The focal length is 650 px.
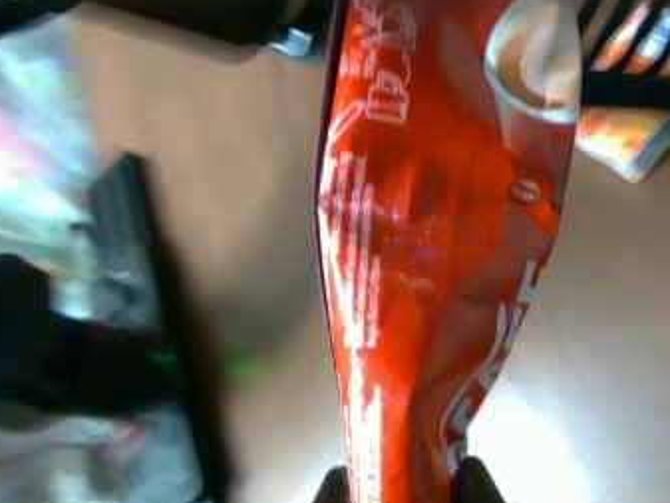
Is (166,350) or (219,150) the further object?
(219,150)

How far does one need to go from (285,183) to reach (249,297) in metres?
0.084

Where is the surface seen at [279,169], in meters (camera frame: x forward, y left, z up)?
(0.476, 0.039, 0.058)

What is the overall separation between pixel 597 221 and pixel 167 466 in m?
0.302

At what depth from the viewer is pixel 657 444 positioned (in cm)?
27.9

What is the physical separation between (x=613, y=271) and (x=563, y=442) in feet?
0.292

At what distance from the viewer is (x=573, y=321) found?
31.9 centimetres

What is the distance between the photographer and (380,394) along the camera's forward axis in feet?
0.244

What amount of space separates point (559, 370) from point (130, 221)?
350mm

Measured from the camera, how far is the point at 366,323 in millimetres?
76

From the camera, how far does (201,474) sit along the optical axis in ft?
1.323

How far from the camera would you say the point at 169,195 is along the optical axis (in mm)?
539

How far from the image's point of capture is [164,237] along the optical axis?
0.528m

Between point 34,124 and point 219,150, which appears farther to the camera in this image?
point 34,124

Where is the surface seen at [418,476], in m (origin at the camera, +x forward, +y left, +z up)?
(0.073, -0.010, -0.026)

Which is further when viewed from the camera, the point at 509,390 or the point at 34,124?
the point at 34,124

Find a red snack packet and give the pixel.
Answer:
(440, 187)

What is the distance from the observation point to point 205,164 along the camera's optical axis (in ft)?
1.724
